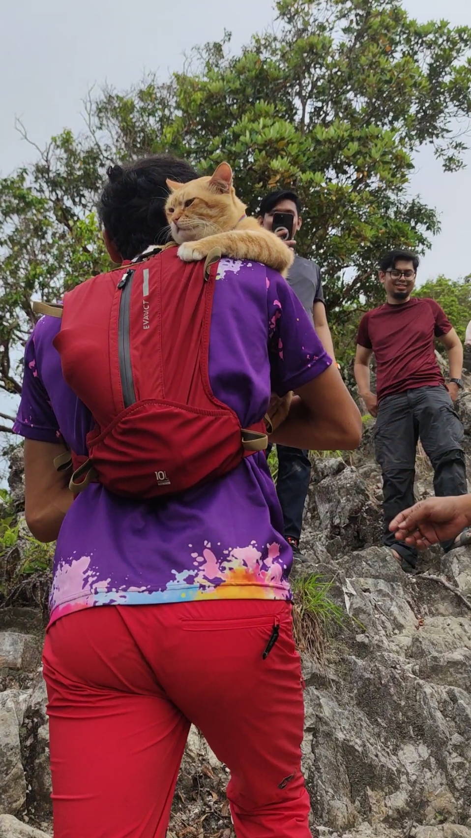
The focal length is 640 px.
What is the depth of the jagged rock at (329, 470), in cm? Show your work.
Edge pixels: (311, 479), (346, 463)
Real span: about 38.9 cm
Apparent span = sqrt((346 - 311)^2 + (479 - 463)^2) = 38 px
Distance from the camera = focal length * real span / apparent span = 640 * 38.9 / 38 = 655.2 cm
